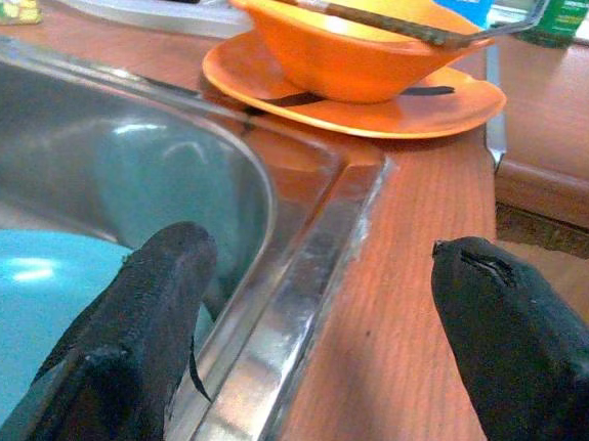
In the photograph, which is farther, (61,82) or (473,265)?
(61,82)

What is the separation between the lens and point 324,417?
130 millimetres

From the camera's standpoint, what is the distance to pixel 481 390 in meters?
0.081

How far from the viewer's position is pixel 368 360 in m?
0.147

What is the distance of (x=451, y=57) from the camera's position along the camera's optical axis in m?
0.248

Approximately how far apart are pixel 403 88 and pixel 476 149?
0.216 ft

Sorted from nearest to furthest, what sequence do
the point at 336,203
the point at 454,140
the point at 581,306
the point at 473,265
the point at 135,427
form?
the point at 135,427 < the point at 473,265 < the point at 336,203 < the point at 454,140 < the point at 581,306

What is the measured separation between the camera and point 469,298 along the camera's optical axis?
0.283 feet

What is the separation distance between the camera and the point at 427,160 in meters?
0.261

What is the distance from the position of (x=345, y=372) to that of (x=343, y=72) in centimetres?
18.4

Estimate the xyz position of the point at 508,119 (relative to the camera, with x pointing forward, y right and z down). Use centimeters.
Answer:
(33.8, 17.5, -8.3)

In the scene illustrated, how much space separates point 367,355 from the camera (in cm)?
14.9

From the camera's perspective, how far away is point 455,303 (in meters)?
0.092

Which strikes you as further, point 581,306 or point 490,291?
point 581,306

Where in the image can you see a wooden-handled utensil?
[313,4]

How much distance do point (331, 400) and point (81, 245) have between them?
0.261 metres

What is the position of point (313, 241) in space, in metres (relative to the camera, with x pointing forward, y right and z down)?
(0.181, 0.008, 0.010)

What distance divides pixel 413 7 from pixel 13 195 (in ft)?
1.272

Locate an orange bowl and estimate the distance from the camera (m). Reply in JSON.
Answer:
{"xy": [353, 53], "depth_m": 0.235}
